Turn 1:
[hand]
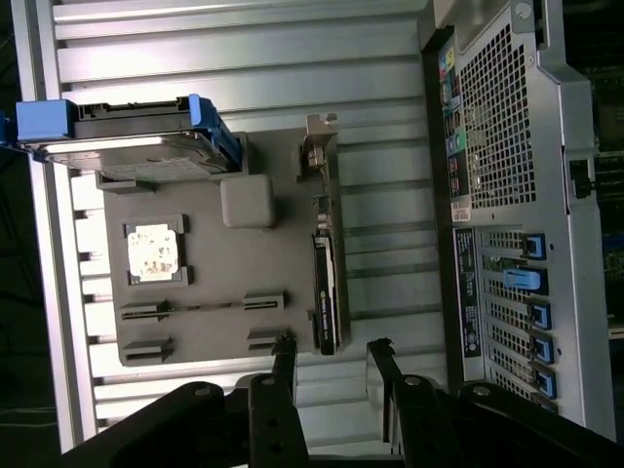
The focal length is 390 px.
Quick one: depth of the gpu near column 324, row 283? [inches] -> 11.1 in
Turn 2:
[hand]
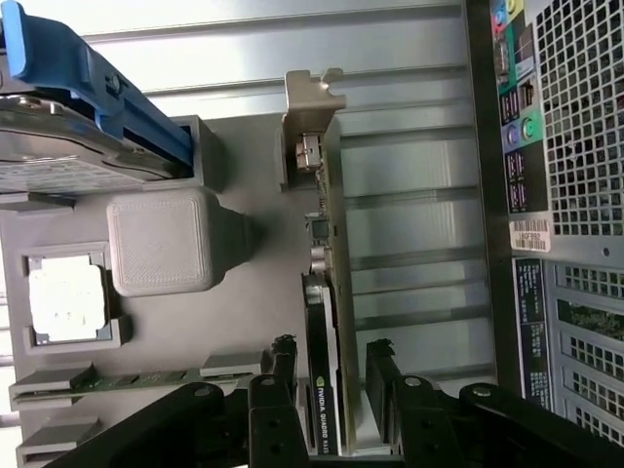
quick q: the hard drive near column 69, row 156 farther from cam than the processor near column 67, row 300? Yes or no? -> No
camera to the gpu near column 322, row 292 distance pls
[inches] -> 6.7 in
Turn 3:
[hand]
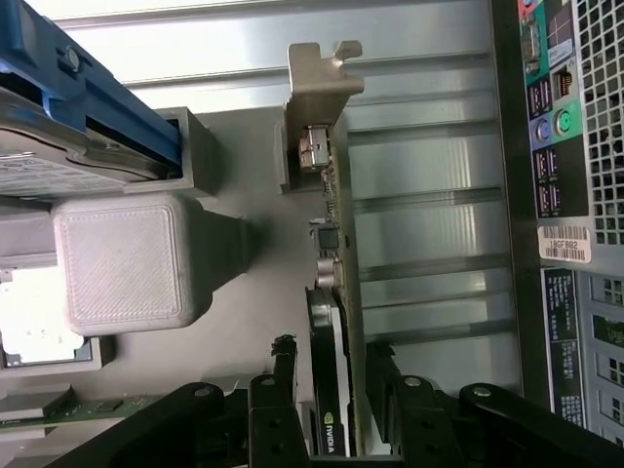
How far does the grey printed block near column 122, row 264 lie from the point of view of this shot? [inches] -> 3.0 in
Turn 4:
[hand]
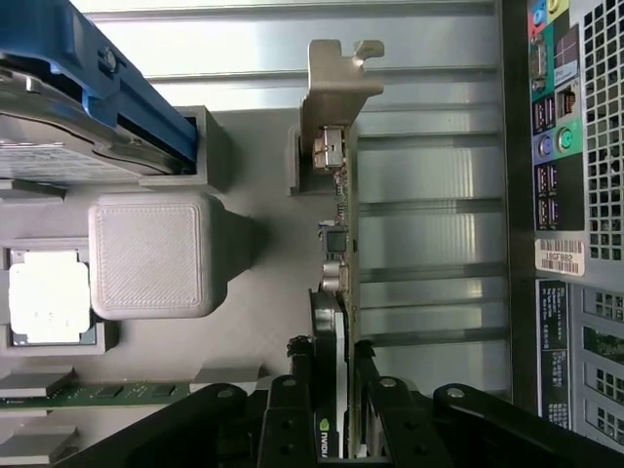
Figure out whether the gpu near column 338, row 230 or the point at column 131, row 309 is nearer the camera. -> The point at column 131, row 309
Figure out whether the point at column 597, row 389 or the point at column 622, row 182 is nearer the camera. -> The point at column 622, row 182
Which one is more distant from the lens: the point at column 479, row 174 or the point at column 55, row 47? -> The point at column 479, row 174
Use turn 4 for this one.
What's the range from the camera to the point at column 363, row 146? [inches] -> 9.0 in
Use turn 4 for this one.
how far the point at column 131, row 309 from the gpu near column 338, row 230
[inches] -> 3.3 in
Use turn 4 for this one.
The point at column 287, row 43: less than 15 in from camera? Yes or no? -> Yes
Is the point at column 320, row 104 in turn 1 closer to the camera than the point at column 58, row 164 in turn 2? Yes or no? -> No
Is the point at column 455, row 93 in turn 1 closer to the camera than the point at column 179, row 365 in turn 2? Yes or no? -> No
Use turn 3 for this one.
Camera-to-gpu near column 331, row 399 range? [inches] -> 5.7 in
